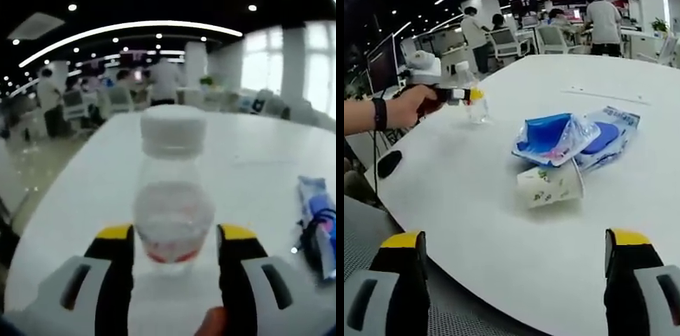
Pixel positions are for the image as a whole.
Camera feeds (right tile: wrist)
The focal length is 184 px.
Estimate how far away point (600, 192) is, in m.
0.255
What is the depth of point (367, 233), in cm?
21.0
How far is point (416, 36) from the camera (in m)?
4.053
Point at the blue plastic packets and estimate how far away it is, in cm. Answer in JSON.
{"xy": [576, 137], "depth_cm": 22.3}
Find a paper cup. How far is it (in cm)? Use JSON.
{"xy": [549, 183], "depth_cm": 22.7}
